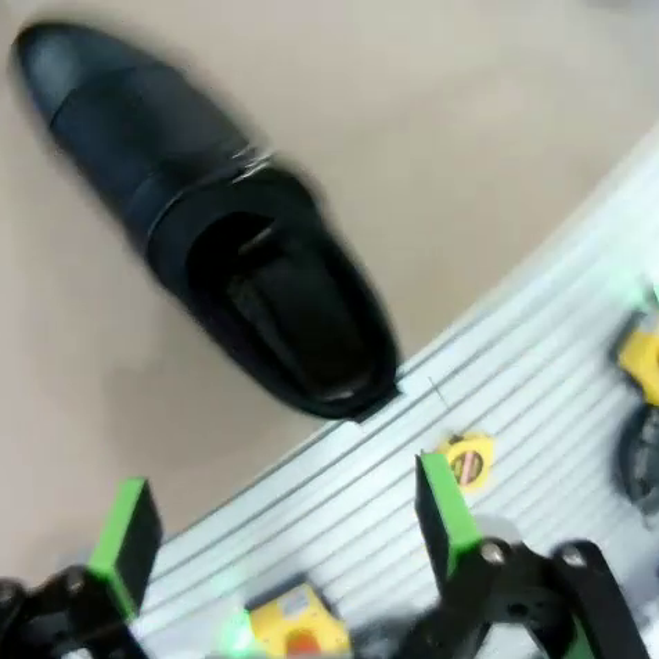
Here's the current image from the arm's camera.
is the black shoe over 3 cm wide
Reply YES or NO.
YES.
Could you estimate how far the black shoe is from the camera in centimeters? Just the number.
19.2
